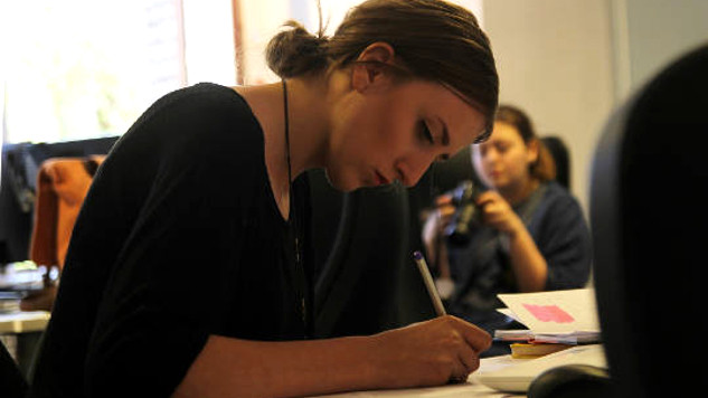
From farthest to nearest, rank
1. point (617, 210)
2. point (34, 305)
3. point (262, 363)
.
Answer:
point (34, 305) → point (262, 363) → point (617, 210)

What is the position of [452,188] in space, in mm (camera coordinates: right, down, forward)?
(358, -39, 3205)

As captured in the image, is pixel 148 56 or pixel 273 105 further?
pixel 148 56

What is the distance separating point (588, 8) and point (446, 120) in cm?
340

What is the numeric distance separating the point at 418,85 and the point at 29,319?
138 centimetres

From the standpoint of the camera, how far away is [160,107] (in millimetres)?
1030

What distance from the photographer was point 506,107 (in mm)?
3148

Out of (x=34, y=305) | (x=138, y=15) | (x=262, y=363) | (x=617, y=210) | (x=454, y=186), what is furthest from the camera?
(x=138, y=15)

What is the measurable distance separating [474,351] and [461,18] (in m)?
0.44

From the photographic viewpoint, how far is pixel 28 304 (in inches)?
95.4

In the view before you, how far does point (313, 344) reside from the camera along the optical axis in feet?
3.16

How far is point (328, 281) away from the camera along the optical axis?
1.49 meters

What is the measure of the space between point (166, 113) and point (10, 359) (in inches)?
13.2

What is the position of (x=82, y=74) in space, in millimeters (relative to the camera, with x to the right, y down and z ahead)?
(-1186, -544, 3842)

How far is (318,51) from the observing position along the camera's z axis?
1.27 m

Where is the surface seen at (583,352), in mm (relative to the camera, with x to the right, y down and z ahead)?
(269, 180, 1033)

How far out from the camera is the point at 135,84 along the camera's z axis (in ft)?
12.8

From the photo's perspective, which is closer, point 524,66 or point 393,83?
point 393,83

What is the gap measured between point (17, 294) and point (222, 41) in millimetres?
1508

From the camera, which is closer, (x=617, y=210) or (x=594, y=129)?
(x=617, y=210)

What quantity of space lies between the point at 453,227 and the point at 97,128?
5.88 feet

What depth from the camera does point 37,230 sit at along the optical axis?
8.52 ft

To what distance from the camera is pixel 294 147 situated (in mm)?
1234
